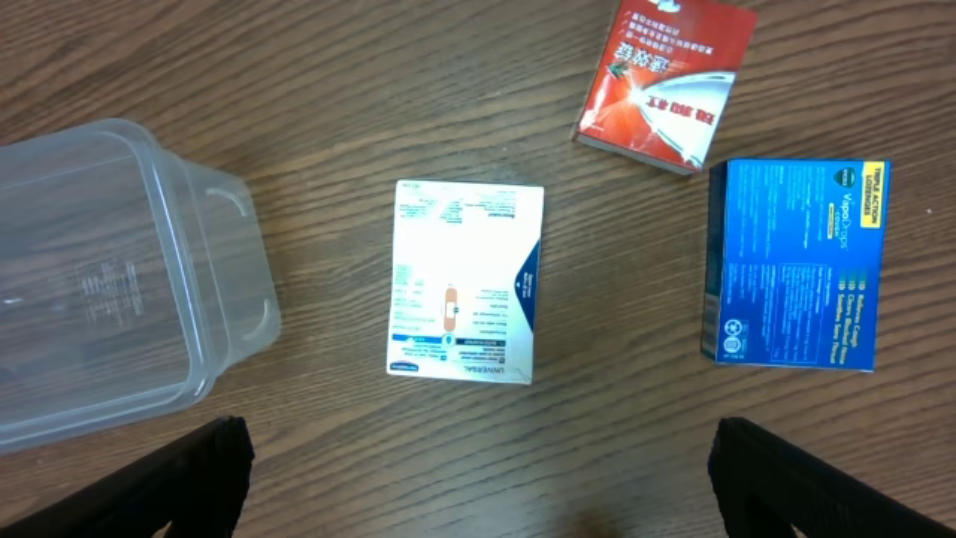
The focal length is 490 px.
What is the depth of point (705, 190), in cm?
28.6
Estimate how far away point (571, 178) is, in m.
0.29
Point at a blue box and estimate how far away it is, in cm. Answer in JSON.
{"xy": [798, 209], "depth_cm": 25.6}
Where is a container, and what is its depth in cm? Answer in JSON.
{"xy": [138, 290], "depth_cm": 31.9}
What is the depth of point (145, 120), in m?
0.31
